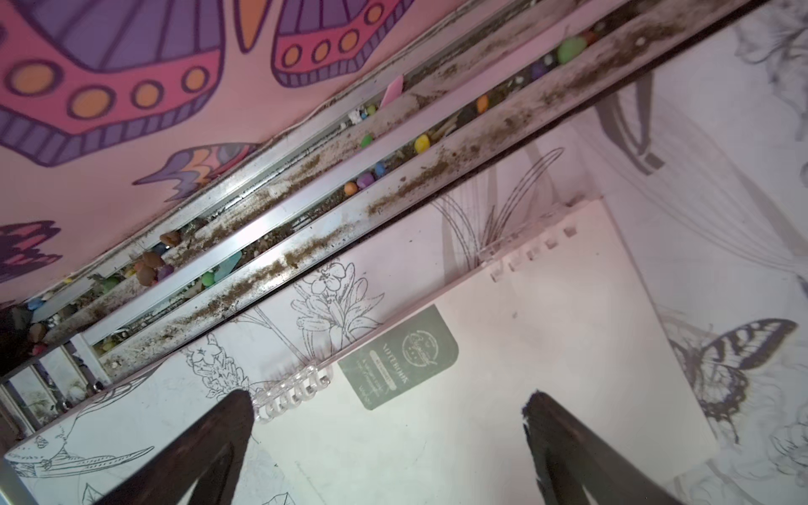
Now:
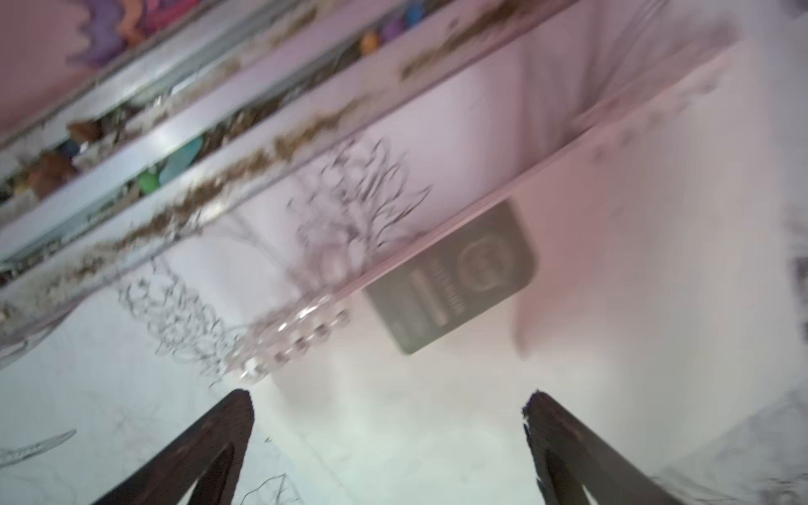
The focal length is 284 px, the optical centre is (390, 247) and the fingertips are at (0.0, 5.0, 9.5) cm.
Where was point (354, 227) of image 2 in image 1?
[333, 319]
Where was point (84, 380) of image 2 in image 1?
[162, 412]
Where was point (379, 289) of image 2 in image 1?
[348, 362]
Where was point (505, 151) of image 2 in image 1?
[434, 272]
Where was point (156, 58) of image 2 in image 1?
[216, 191]
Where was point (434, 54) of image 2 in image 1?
[391, 198]
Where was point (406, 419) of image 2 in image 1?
[370, 458]
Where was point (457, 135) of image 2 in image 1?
[400, 260]
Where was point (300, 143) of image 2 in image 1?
[303, 256]
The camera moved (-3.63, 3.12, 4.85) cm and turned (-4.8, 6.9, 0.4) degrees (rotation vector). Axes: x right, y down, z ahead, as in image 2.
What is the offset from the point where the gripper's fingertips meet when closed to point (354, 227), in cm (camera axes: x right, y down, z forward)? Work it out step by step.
Same point in image 1: (333, 319)
Lens distortion: small, but non-square pixels can throw off triangulation
Estimated depth ~ 10.5 cm
Right of the camera = (x - centre x) * depth / focal length = (354 - 390) * 10.5 / 284 = -1.3 cm
Down from the camera = (y - centre y) * depth / focal length = (227 - 247) * 10.5 / 284 = -0.7 cm
From the fingertips = (right, down, depth) - fingertips = (-1.3, -0.7, 10.5) - (0.0, 5.0, 9.5) = (-1.3, -5.7, 1.0) cm
Between the fingers? no
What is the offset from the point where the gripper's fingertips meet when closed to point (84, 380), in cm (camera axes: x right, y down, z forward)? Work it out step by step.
Same point in image 1: (162, 412)
Lens distortion: small
Corrected for the turn = (162, 412) rotated by (4.8, -6.9, -0.4) degrees = (114, 399)
Shift in x = 114 - 84 = 30 px
Pixels from centre = 114 - 390 = -276 px
Depth = (focal length * move right - pixels from centre * move ahead) / shift = (284 * (-3.63) - (-276) * 4.85) / 30 = (-1030.92 - (-1338.6)) / 30 = 307.68 / 30 = 10.3 cm
Right of the camera ~ -11.2 cm
Down from the camera ~ 4.6 cm
From the fingertips = (right, down, depth) - fingertips = (-11.2, 4.6, 10.3) - (0.0, 5.0, 9.5) = (-11.2, -0.4, 0.8) cm
Between the fingers? no
